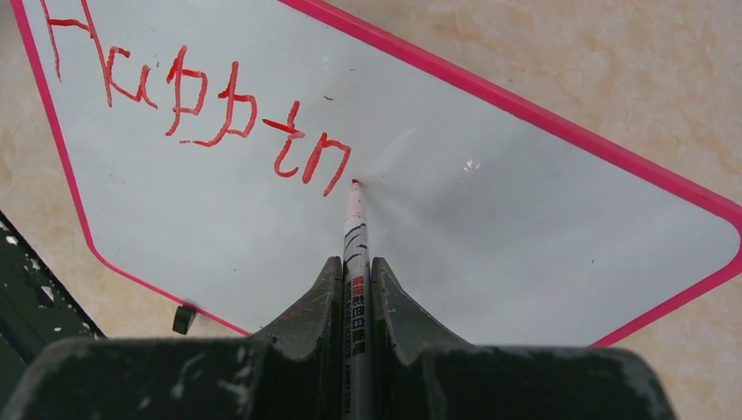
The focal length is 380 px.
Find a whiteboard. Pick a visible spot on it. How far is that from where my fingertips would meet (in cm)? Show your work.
Where the fingertips would meet: pixel (361, 265), depth ≈ 14.9 cm
Whiteboard: pixel (544, 238), depth ≈ 17.7 cm
Forward = object depth - fingertip depth = 17.7 - 14.9 = 2.8 cm
Right of the fingertips ≈ 8.5 cm
Down from the fingertips ≈ -0.8 cm
Straight-line distance = √(forward² + right² + down²) = √(2.8² + 8.5² + (-0.8)²) = 9.0 cm
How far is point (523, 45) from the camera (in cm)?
36.8
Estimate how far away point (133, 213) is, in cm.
26.6
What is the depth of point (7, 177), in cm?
35.8
